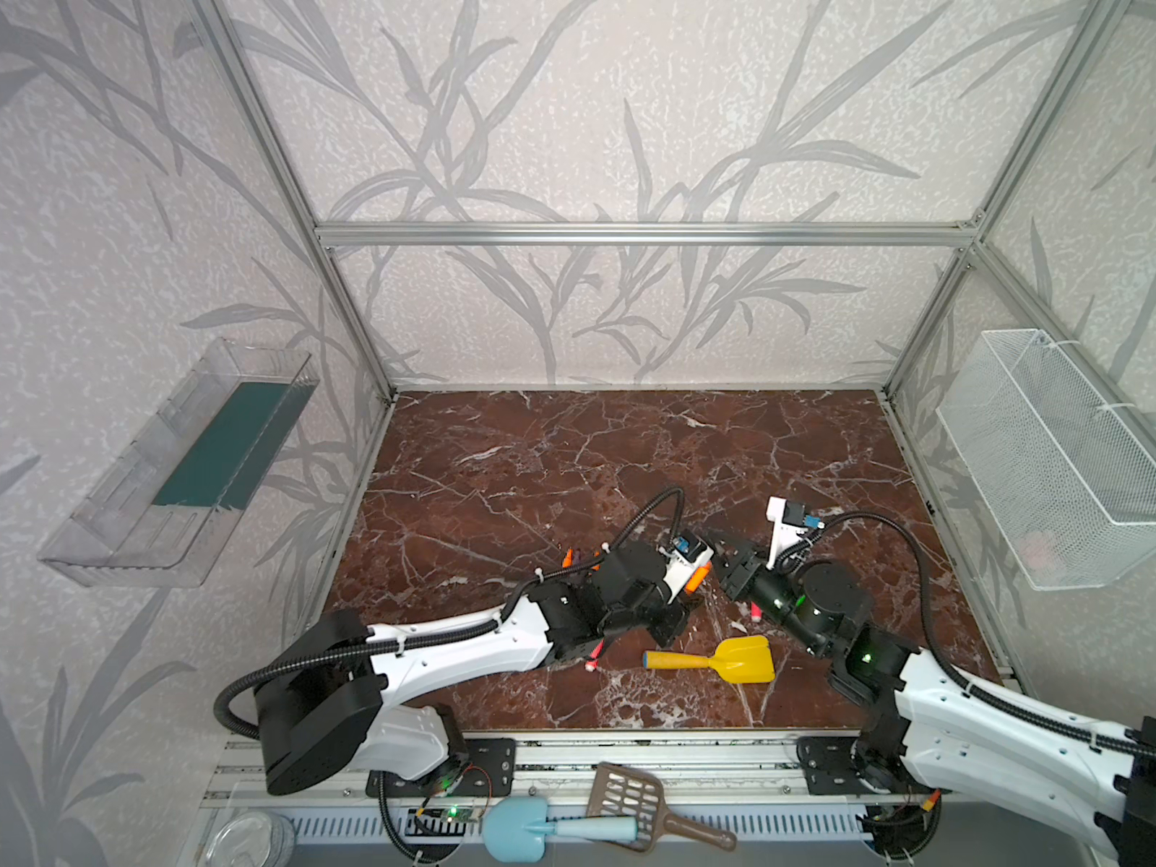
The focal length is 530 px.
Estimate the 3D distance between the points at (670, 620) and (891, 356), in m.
0.89
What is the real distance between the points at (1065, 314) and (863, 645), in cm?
62.5
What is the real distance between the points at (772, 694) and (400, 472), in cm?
80.4
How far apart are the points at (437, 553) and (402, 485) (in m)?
0.18
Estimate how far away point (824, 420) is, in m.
1.19
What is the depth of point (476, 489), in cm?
106.1
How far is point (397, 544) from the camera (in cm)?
98.6
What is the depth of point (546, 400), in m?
1.22
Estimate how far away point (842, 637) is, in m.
0.58
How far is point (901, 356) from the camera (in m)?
1.21
